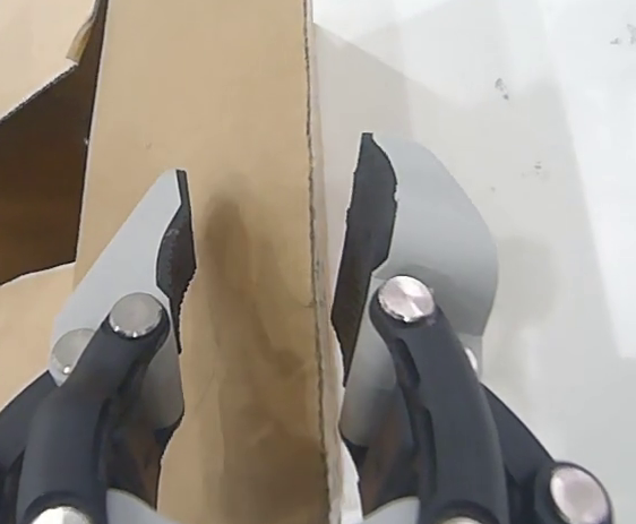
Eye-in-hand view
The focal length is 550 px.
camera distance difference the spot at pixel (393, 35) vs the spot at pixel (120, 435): 236 millimeters
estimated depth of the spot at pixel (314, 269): 116 millimeters
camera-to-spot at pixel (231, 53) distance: 144 millimeters
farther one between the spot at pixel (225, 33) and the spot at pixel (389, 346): the spot at pixel (225, 33)
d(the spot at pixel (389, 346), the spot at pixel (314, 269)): 38 millimeters
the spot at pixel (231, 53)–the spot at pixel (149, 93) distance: 41 millimeters
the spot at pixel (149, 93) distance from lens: 170 millimeters
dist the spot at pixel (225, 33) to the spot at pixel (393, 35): 190 millimeters
